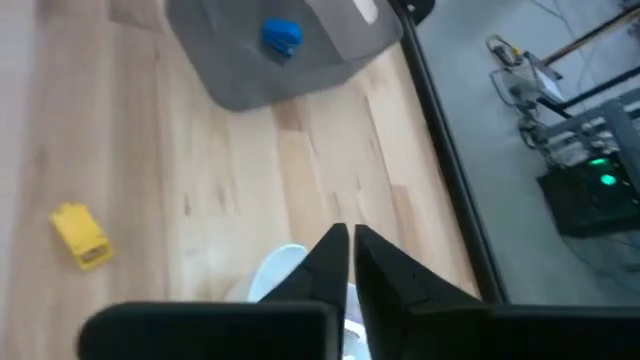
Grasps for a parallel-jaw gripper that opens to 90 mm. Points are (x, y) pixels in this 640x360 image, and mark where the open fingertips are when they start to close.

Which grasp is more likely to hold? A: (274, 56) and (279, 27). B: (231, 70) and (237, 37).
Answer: A

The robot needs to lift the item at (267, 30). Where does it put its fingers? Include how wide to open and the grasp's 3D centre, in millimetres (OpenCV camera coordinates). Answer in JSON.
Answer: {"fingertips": [[246, 28], [304, 56]], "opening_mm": 65, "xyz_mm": [-44, -143, 334]}

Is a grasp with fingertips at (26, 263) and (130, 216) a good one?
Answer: Yes

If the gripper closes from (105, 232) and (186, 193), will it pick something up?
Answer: No

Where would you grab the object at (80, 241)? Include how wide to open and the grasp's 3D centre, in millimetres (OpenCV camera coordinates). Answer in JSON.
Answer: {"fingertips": [[45, 256], [116, 221]], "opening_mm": 39, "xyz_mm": [-143, 34, 196]}

